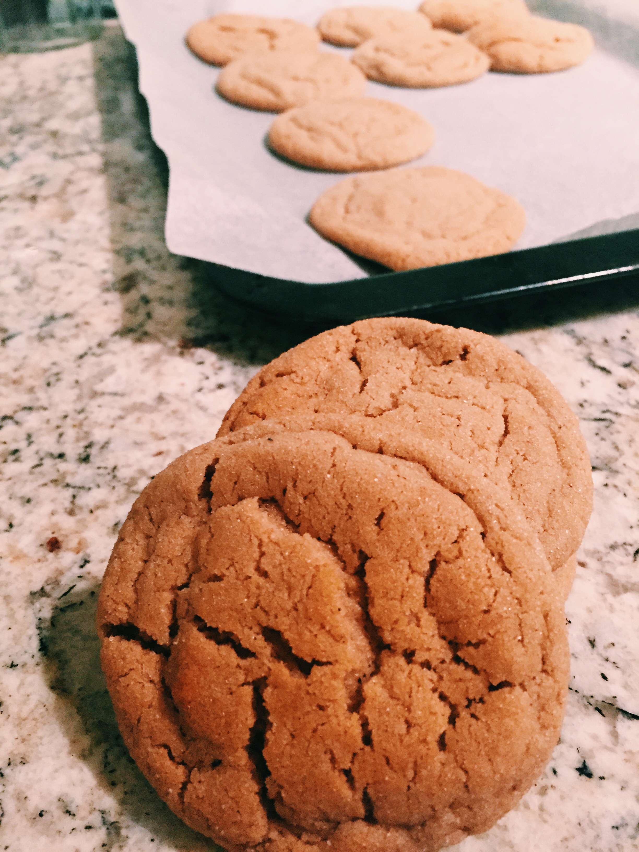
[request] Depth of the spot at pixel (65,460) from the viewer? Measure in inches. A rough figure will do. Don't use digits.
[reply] eight inches
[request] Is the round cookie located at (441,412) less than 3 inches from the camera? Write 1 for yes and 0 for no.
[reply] 0
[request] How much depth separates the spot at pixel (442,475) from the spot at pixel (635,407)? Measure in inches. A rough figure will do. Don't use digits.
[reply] three inches
